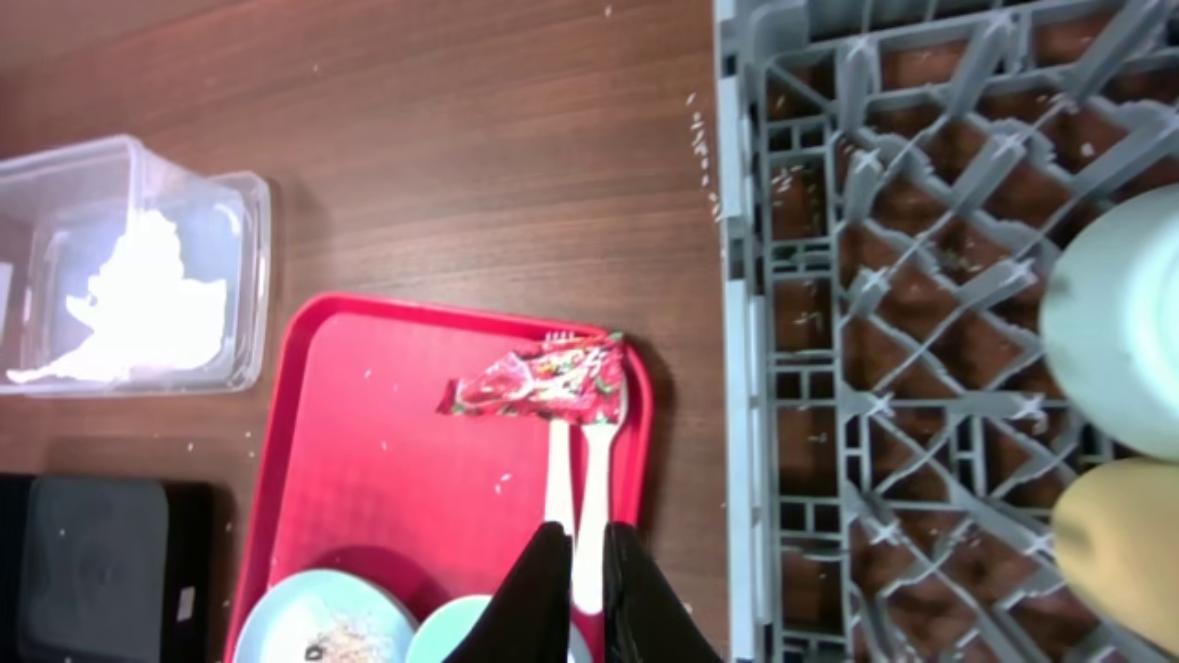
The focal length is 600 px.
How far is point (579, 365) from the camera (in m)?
0.369
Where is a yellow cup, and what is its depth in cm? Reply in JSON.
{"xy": [1124, 535], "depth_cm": 22.3}
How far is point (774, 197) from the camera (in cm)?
35.2
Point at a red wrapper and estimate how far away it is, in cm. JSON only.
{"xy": [544, 383], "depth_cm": 38.2}
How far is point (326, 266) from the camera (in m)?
0.478
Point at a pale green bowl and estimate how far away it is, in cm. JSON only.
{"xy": [1124, 332], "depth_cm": 21.6}
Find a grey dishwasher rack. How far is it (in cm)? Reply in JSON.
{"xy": [811, 369], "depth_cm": 32.8}
